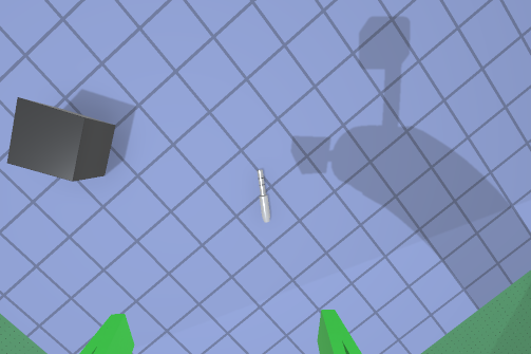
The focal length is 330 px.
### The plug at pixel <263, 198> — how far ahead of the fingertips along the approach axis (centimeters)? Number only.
26.0

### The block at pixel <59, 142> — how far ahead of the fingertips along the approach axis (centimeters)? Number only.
20.7

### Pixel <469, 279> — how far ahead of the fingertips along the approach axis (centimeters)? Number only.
24.6

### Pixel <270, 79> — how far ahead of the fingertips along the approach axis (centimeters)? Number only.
31.2

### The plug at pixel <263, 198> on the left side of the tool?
No

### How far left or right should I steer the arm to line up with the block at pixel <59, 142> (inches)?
6.2 left

